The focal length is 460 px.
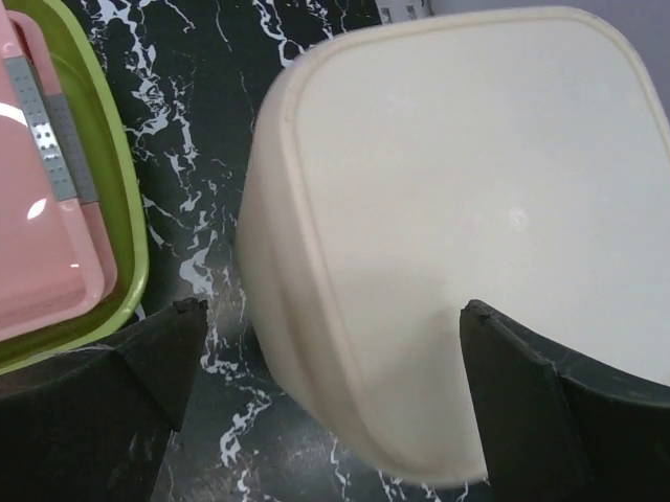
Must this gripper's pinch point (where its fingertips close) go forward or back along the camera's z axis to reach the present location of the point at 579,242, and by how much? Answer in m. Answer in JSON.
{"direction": "forward", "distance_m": 0.024}

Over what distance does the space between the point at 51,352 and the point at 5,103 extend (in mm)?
176

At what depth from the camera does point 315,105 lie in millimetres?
160

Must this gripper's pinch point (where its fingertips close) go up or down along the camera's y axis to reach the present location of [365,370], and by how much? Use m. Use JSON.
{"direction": "down", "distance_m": 0.021}

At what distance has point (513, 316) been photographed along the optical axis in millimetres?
165

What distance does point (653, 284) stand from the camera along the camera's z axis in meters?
0.177

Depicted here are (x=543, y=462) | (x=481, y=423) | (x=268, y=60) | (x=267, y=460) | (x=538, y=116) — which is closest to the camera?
(x=543, y=462)

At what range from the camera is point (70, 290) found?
0.339 metres

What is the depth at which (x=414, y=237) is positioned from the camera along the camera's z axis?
161 millimetres

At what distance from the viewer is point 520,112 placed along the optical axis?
0.579ft

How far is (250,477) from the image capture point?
384 mm

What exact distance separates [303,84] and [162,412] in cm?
11.4

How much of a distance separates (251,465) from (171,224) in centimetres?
21.9

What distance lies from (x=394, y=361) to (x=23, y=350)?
0.267 metres

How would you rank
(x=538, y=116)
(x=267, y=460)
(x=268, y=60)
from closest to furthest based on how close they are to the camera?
(x=538, y=116)
(x=267, y=460)
(x=268, y=60)

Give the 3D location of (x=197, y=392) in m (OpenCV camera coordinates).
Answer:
(-0.116, 0.120, 0.386)

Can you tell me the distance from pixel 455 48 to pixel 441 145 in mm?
41

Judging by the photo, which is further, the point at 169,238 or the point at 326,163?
the point at 169,238

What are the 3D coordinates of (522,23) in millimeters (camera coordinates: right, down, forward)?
(77, -93, 183)

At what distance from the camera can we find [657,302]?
0.176 m

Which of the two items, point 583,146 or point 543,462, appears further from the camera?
point 583,146

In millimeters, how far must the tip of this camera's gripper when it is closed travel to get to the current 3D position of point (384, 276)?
23

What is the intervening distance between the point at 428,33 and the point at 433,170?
5.5 cm

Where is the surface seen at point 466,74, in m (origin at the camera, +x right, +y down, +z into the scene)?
(0.051, -0.068, 0.174)

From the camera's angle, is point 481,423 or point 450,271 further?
point 450,271

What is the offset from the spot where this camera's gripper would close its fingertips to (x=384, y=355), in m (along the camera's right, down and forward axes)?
(0.019, 0.016, 0.004)

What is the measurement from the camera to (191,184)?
409mm
